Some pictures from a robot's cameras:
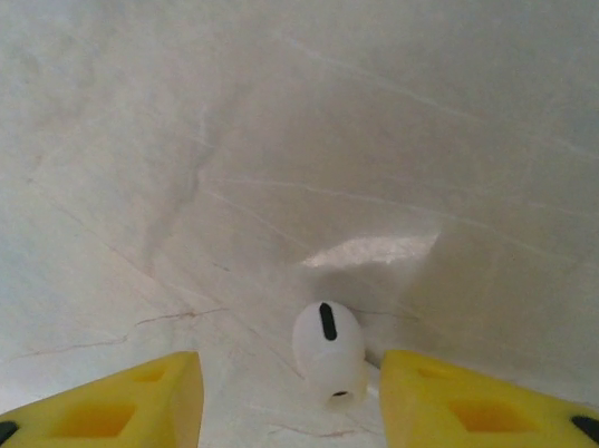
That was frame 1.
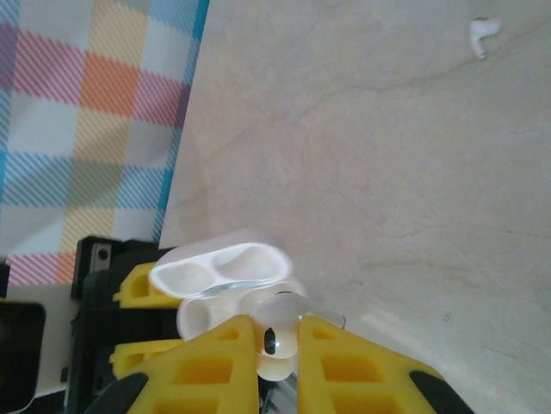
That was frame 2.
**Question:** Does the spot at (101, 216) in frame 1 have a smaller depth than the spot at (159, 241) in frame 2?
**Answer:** Yes.

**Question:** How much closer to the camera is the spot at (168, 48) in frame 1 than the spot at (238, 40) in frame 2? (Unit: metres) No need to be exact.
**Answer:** 0.44 meters.

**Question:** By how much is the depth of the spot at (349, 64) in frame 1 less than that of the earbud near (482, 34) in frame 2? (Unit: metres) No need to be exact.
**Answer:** 0.22 meters.

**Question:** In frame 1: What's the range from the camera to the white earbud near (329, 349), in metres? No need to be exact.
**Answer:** 0.09 meters.

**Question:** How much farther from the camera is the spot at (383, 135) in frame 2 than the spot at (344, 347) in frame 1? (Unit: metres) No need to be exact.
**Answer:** 0.26 meters.

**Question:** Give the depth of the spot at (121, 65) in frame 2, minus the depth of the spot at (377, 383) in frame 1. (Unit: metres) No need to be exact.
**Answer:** 0.47 meters.

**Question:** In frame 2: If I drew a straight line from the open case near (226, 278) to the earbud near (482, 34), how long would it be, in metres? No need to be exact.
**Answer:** 0.31 meters.

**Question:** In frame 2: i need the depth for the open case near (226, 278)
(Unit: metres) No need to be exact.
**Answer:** 0.13 meters.

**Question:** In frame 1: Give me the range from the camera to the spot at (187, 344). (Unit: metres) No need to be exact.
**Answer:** 0.13 meters.

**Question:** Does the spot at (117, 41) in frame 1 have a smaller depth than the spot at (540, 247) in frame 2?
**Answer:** Yes.

